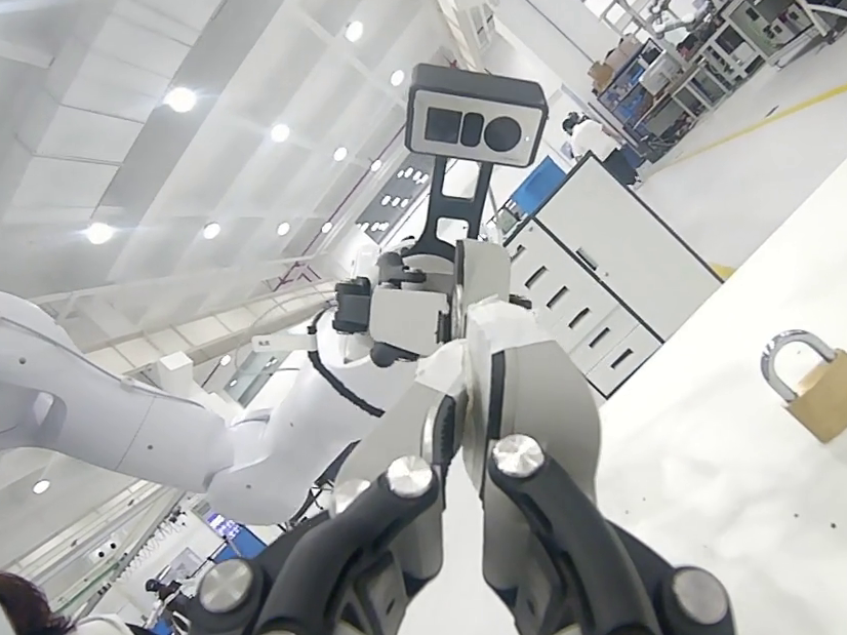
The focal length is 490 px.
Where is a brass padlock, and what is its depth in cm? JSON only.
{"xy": [837, 390], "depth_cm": 26.0}
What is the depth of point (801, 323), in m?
0.36
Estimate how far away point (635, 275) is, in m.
2.15
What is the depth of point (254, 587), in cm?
6.8
